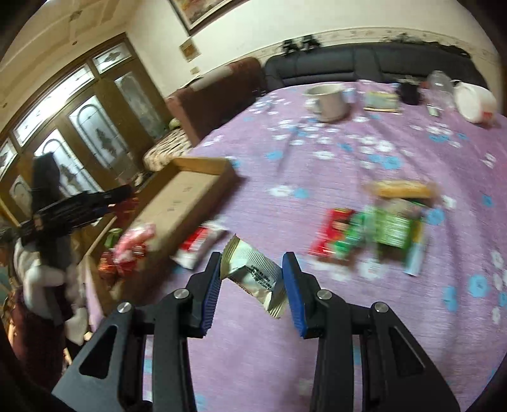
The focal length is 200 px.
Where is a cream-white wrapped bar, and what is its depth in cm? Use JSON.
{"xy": [253, 274], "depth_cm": 11.4}
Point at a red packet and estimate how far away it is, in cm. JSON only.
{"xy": [333, 231], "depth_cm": 16.6}
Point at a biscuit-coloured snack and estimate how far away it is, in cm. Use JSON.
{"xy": [402, 190], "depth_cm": 15.4}
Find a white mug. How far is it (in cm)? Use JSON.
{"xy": [326, 101], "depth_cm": 29.9}
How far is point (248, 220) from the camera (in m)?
0.244
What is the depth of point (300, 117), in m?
0.390
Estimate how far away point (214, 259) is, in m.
0.108
